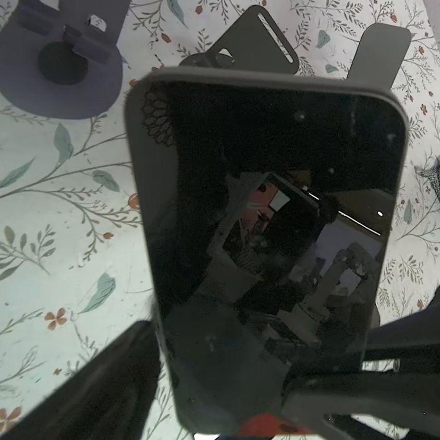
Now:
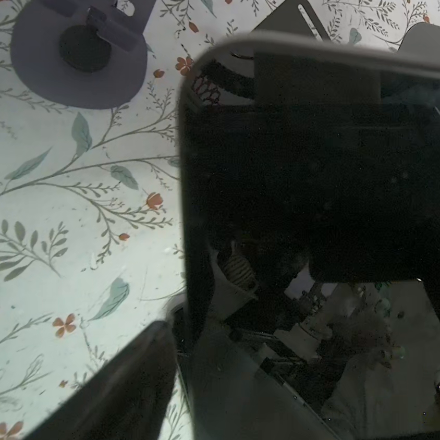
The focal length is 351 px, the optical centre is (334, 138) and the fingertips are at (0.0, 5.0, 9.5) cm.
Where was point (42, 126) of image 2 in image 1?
[26, 138]
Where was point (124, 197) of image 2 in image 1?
[106, 199]
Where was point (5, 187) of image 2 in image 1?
out of view
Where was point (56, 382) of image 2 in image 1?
[50, 370]
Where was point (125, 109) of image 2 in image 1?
[103, 118]
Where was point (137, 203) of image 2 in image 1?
[119, 204]
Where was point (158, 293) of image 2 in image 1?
[143, 286]
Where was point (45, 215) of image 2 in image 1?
[32, 218]
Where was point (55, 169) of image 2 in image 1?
[40, 176]
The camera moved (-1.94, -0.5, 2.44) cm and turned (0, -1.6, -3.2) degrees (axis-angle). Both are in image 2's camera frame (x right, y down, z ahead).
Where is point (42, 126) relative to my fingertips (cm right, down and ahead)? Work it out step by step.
In image 1: (26, 138)
Lens distortion: small
With the camera's turn undone = (26, 138) rotated by (0, 1.6, 3.2) degrees = (43, 121)
Parallax in y = 121 - 126 = -5 px, too small to triangulate
Depth: about 22.9 cm
Right of the camera = (x - centre x) * depth / focal length = (42 - 334) * 22.9 / 351 = -19.1 cm
Down from the camera = (y - centre y) * depth / focal length = (126 - 138) * 22.9 / 351 = -0.8 cm
From the fingertips = (right, down, depth) - fingertips = (-19.1, -0.8, 22.9) - (0.0, 5.0, 9.5) = (-19.1, -5.8, 13.4) cm
Is that point where the fingertips would close? no
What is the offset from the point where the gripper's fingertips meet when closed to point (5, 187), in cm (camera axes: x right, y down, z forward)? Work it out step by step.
In image 1: out of view, so can't triangulate
Depth: about 21.3 cm
Right of the camera: about -19.9 cm
Down from the camera: about 2.8 cm
From the fingertips = (right, down, depth) - fingertips = (-19.9, 2.8, 21.3) - (0.0, 5.0, 9.5) = (-19.9, -2.2, 11.8) cm
Is that point where the fingertips would close? no
